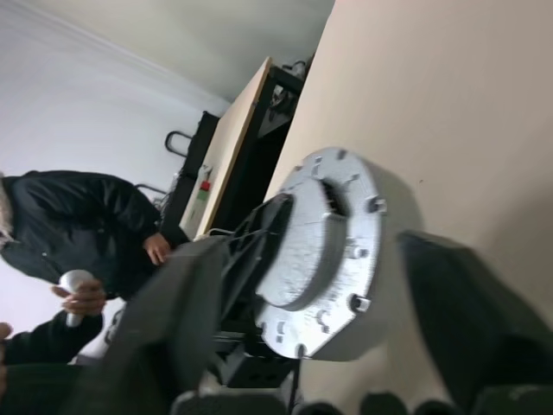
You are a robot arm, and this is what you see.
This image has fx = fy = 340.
Question: Is pixel (511, 162) farther from the camera than pixel (320, 192), or is it the other way around? Reply in plain English.
Answer: Pixel (511, 162) is deeper.

Question: I want to know how far pixel (368, 249) is from the camera. Reply in plain English.
Answer: It's 105 mm away.

Question: how far apart pixel (511, 162) and pixel (320, 192)
Reply in plain English.
Answer: About 152 mm apart.

Question: Of pixel (355, 273) and pixel (228, 359), which has the smaller depth? Reply in plain English.
Answer: Pretty sure it's pixel (355, 273).

